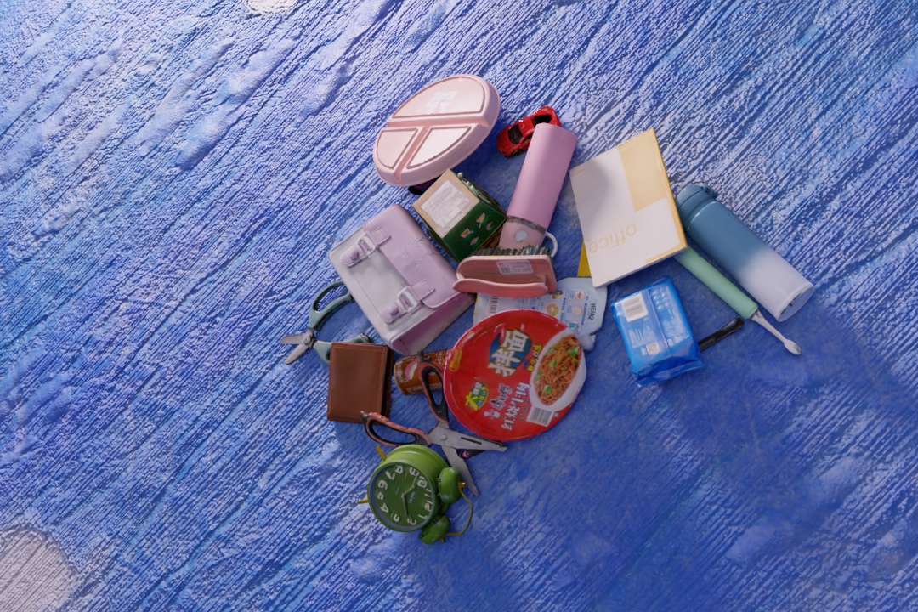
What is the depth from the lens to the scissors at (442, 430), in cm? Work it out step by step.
Edge pixels: (422, 359), (501, 450)
Real size parallel to the image plane ≈ 17.0 cm
Size in pixels = √((501 − 422)² + (450 − 359)²) = 121 px
Focal length ≈ 780 px
Distance from the camera = focal length × real size / size in pixels = 780 × 17.0 / 121 = 109.6 cm
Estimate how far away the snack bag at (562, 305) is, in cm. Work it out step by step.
Edge pixels: (477, 294), (602, 323)
Real size parallel to the image plane ≈ 18.4 cm
Size in pixels = √((602 − 477)² + (323 − 294)²) = 128 px
Distance from the camera = focal length × real size / size in pixels = 780 × 18.4 / 128 = 112.1 cm
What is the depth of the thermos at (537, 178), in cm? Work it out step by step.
Edge pixels: (558, 126), (517, 248)
Real size parallel to the image plane ≈ 19.0 cm
Size in pixels = √((558 − 517)² + (248 − 126)²) = 129 px
Distance from the camera = focal length × real size / size in pixels = 780 × 19.0 / 129 = 114.9 cm
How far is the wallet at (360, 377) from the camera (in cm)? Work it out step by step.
Edge pixels: (359, 342), (359, 423)
Real size parallel to the image plane ≈ 12.2 cm
Size in pixels = 423 − 342 = 81 px
Distance from the camera = focal length × real size / size in pixels = 780 × 12.2 / 81 = 117.5 cm
